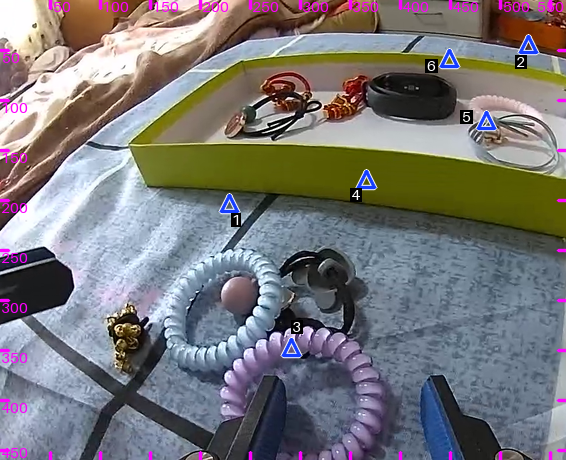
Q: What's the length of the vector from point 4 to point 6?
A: About 154 millimetres, straight-line.
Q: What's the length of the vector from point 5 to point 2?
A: Close to 1445 millimetres.
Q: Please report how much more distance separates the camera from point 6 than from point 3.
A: Around 122 millimetres, I think.
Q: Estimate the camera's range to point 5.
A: Depth: 200 millimetres.
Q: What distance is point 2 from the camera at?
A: Looks like 1172 millimetres.
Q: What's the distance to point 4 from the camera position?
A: I'd estimate 173 millimetres.
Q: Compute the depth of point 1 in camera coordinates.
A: About 214 millimetres from the camera.
